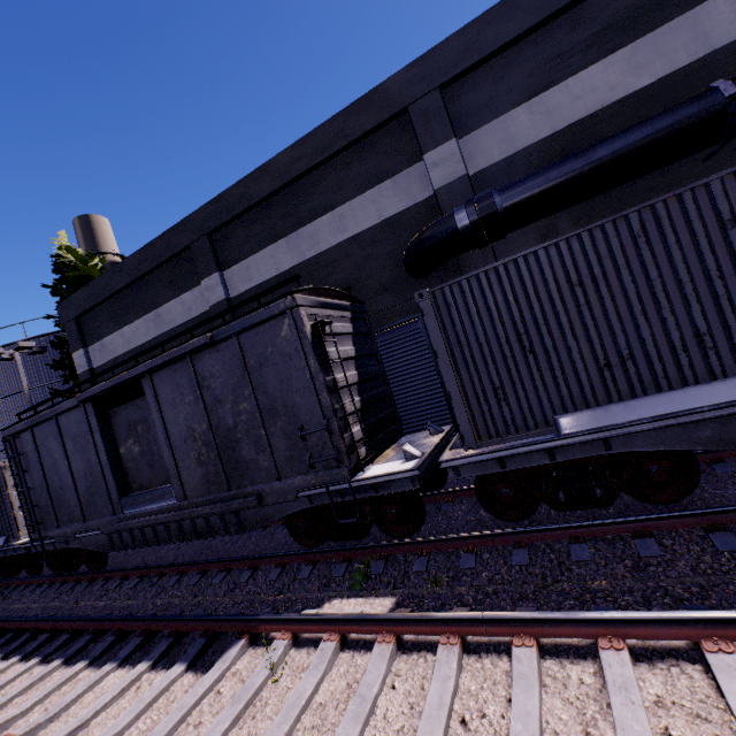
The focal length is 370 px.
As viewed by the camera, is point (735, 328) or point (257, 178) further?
point (257, 178)

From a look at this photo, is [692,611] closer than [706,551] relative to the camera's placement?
Yes

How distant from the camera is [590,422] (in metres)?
5.01

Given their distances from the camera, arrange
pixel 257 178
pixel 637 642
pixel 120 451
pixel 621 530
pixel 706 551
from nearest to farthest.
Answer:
1. pixel 637 642
2. pixel 706 551
3. pixel 621 530
4. pixel 257 178
5. pixel 120 451

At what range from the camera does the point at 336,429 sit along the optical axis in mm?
6352

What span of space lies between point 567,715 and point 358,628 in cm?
237

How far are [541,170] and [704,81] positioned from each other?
3833mm

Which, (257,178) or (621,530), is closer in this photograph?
(621,530)

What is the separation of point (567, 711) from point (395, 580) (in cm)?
309

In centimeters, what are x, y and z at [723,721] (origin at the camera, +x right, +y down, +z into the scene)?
(253, 251, 262)

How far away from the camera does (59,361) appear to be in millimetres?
19422

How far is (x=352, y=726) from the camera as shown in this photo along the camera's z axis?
133 inches

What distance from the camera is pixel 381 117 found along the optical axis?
412 inches

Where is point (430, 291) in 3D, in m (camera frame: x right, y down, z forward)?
(1.00, -1.22, 5.86)

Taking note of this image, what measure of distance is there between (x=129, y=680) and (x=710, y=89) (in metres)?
13.8

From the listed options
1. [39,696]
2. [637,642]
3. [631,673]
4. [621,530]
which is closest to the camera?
[631,673]

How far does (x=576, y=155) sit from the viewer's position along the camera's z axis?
7.73 meters

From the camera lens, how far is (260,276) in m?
13.0

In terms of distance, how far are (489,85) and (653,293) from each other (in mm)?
7988

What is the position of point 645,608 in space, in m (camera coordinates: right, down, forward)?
(2.83, 2.45, 3.75)

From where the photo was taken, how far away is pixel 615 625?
3.40 metres

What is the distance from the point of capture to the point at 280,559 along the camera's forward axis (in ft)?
24.6

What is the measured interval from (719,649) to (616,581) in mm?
1451
